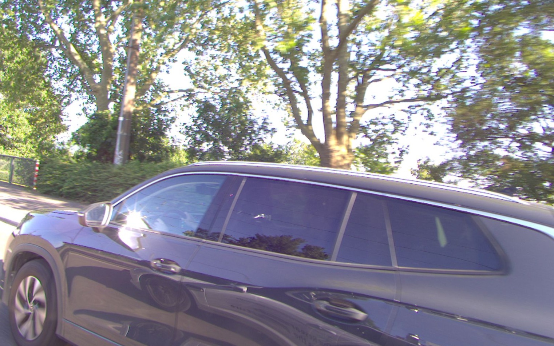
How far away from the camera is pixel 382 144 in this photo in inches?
533

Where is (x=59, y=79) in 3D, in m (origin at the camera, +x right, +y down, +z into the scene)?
(-13.36, -5.53, 22.30)

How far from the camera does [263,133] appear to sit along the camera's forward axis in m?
13.8

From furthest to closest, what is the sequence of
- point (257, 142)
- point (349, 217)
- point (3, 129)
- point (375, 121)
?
point (3, 129), point (375, 121), point (257, 142), point (349, 217)

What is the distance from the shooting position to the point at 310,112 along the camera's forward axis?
12874 mm

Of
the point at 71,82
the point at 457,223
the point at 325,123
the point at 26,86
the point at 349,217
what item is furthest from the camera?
the point at 71,82

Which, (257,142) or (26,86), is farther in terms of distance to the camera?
(26,86)

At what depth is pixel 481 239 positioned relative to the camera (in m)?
1.57

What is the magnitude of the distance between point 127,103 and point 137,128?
1496 mm

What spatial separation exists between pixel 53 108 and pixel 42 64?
271 centimetres

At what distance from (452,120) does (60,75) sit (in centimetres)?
2091

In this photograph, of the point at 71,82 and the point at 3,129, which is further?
the point at 3,129

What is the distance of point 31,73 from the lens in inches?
742

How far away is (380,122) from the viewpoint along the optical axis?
46.0 feet

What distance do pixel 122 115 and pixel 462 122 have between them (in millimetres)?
11278

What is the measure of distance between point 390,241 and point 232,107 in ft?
40.6

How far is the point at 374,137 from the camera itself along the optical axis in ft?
44.7

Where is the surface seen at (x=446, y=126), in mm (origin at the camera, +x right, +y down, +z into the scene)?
(4125, -1073, 8823)

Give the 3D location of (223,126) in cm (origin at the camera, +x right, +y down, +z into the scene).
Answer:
(-190, -158, 1283)

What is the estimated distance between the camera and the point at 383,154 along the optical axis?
16125 millimetres

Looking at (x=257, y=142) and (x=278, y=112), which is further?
(x=278, y=112)

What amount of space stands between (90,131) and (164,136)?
2.80 m

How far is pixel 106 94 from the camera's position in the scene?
15.5 meters
